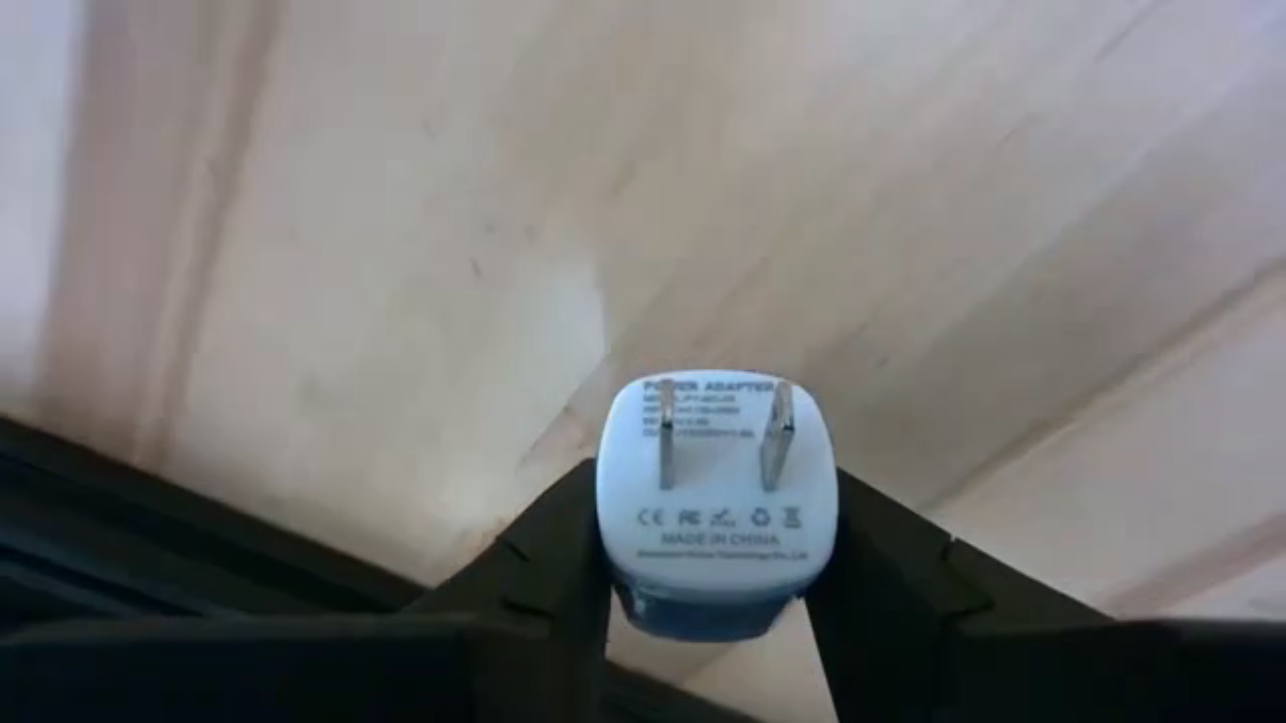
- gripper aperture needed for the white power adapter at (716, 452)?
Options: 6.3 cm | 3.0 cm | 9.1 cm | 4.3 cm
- 3.0 cm
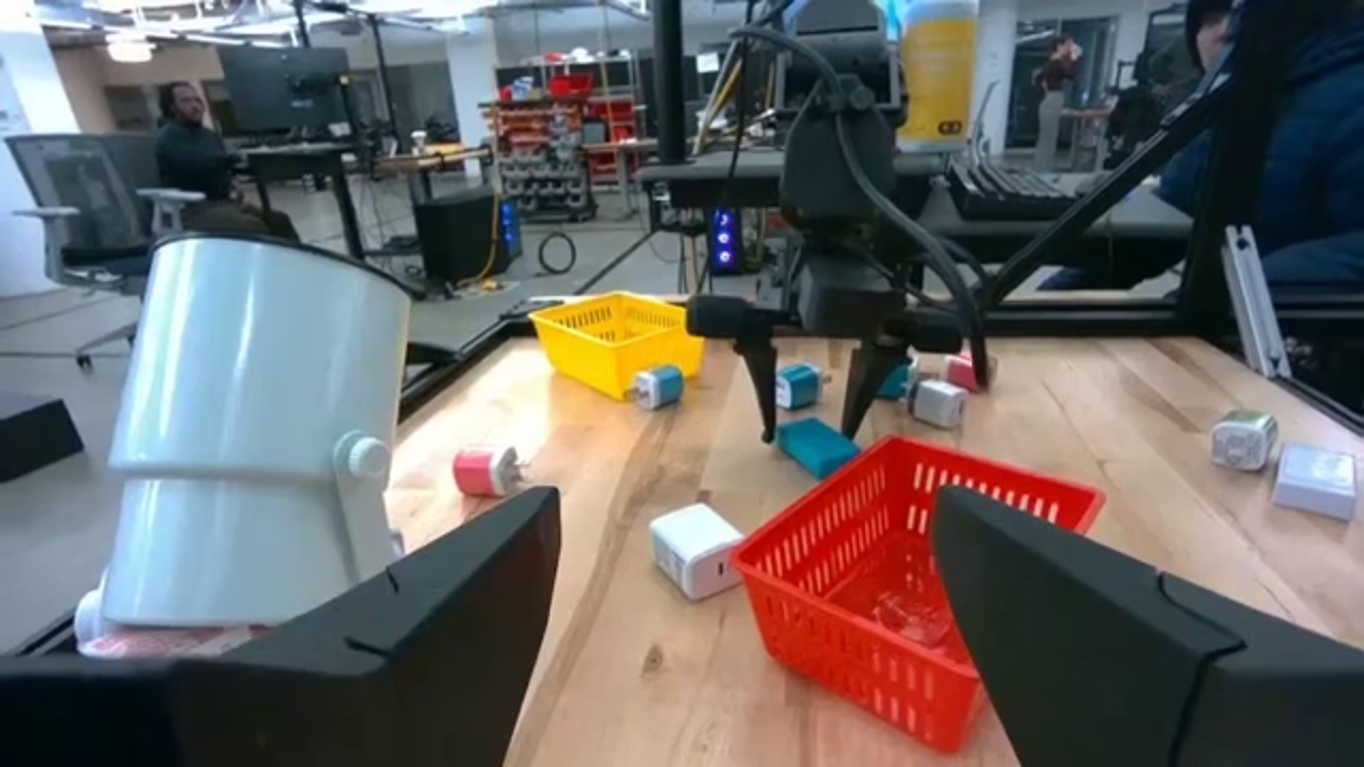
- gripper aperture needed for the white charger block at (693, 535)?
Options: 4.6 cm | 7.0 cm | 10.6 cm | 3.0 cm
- 4.6 cm
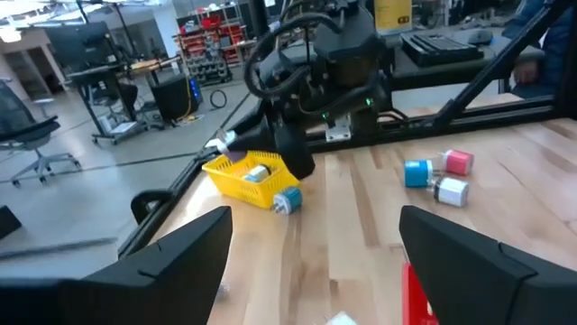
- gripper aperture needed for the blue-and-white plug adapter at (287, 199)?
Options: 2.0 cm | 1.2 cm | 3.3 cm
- 3.3 cm
